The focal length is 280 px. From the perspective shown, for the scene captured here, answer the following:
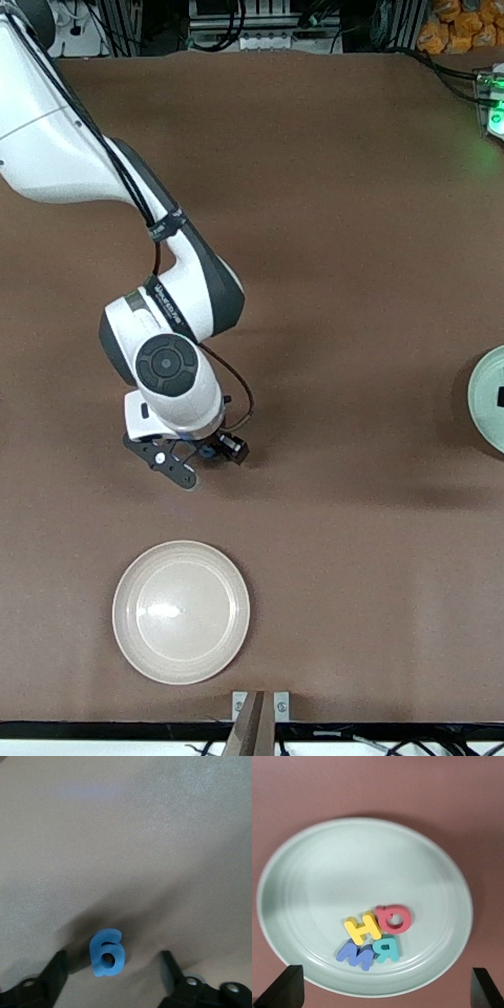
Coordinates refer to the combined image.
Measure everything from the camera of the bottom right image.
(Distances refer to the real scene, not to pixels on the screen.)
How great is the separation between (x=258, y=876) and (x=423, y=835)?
166 mm

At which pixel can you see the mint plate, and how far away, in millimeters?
(316, 872), 280 millimeters

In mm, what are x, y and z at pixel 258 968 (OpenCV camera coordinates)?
(-139, 101, 349)

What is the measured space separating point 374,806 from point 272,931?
159mm

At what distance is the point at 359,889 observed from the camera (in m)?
0.285

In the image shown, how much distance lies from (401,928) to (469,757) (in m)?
0.171

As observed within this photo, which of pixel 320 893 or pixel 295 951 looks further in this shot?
pixel 295 951

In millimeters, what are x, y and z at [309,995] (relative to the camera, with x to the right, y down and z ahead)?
(-84, 142, 366)

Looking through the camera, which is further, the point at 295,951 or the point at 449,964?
the point at 295,951

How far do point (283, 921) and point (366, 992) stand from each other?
0.118m

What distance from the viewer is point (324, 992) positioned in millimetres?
361

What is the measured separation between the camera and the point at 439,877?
26.6 cm

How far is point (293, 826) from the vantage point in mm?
265

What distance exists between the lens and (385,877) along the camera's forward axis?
0.276 metres

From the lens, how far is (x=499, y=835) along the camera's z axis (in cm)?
25.1

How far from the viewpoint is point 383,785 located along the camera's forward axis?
0.790 ft

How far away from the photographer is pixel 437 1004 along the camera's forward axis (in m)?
0.359

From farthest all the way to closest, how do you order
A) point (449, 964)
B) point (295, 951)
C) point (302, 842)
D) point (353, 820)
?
1. point (295, 951)
2. point (449, 964)
3. point (302, 842)
4. point (353, 820)
